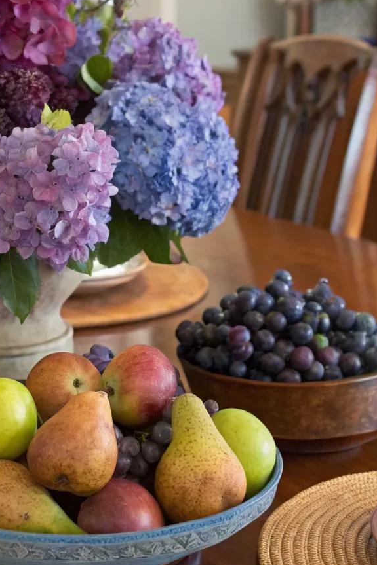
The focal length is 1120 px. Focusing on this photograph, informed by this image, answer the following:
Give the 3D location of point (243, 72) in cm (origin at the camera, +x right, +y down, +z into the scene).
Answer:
(21, -78, 412)

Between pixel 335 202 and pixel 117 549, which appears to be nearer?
pixel 117 549

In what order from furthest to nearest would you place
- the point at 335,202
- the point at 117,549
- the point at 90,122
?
the point at 335,202 → the point at 90,122 → the point at 117,549

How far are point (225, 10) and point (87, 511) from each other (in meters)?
3.90

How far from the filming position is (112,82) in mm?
1075

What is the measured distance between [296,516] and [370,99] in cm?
120

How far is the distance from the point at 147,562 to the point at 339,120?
135 centimetres

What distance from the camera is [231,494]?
0.73 meters

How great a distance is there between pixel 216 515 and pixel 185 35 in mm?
3817

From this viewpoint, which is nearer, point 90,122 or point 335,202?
point 90,122

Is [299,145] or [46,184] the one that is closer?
[46,184]

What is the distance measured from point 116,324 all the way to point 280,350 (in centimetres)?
42

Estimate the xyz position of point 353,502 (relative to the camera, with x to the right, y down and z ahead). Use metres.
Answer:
(0.13, 0.17, 0.87)

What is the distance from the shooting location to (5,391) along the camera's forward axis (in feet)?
2.45

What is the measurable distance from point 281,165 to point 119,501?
1437 mm

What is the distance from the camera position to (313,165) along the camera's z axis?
2004mm

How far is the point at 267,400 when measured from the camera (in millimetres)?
928

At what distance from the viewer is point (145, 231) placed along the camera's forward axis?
106 cm

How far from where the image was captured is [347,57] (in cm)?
197

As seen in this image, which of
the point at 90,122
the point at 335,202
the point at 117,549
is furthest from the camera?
the point at 335,202

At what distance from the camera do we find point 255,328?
965mm

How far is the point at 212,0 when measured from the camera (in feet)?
14.3

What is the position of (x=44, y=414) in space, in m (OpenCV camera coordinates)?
(-0.10, 0.09, 0.79)
